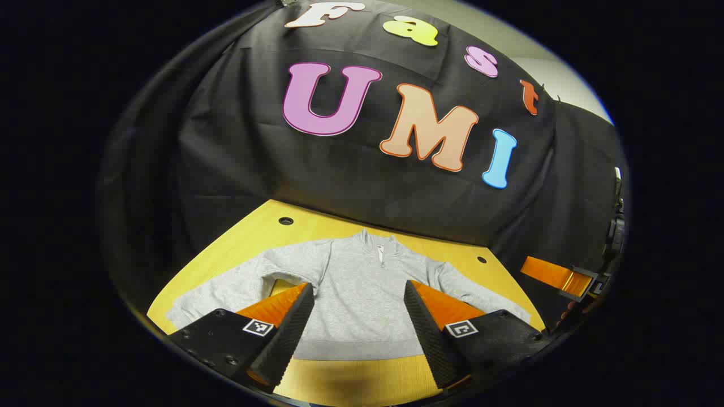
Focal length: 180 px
Q1. whats closer to the camera the grey zip-neck sweater seen at (362,305) or point (504,217)
A1. the grey zip-neck sweater seen at (362,305)

Q2. I want the one farther from the camera, point (267,303) or point (325,92).
A2. point (325,92)

Q3. Tell which is farther away: point (257,187) or the yellow table seen at (265,226).
A3. point (257,187)

Q4. depth of point (485,95)
Report lengths in centimetres. A rough figure will do.
A4. about 42 centimetres

